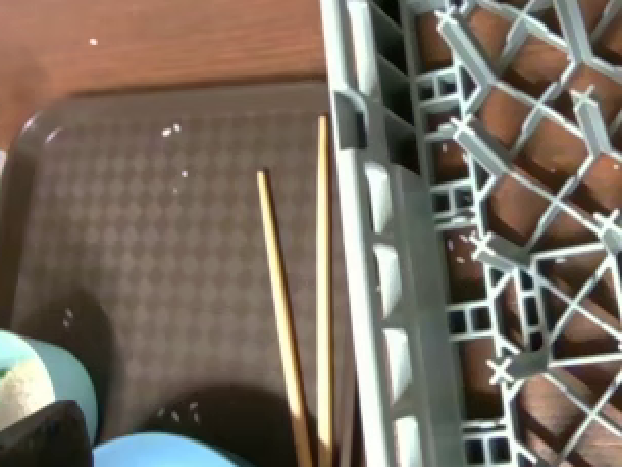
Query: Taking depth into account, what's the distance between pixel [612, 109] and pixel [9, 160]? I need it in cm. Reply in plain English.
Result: About 43.9 cm.
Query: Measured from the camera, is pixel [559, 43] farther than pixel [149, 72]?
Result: No.
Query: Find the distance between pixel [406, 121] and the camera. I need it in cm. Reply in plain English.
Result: That's 37.2 cm.
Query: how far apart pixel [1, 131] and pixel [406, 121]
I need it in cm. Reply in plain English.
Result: About 35.7 cm.
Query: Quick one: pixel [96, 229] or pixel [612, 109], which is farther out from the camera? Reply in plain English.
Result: That would be pixel [96, 229].
